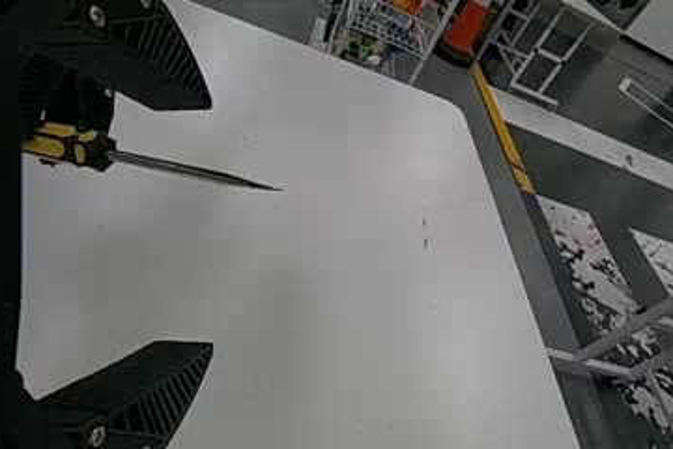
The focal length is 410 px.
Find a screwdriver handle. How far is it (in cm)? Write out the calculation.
Pixel: (62, 144)
Edge pixels: (32, 139), (107, 154)
Apparent span = √((107 - 32)² + (154 - 139)²) = 76 px
Actual span ≈ 3.9 cm
Depth = focal length · actual span / apparent span = 410 · 3.9 / 76 = 21.0 cm
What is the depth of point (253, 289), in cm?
37.1
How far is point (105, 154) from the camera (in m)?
0.201
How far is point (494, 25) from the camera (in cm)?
340.8
